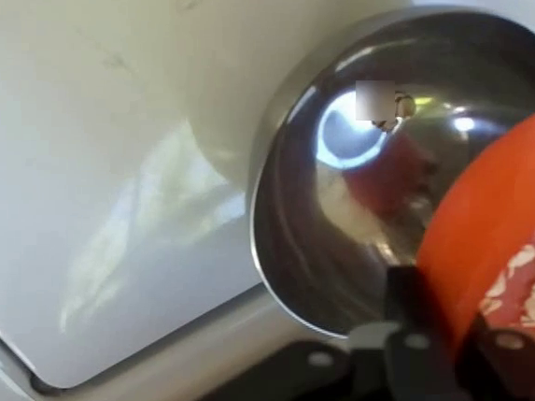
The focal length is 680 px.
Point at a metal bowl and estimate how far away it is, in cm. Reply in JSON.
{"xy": [354, 178], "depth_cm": 26.4}
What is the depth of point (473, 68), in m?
0.233
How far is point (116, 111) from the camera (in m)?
0.246
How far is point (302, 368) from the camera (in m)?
0.116
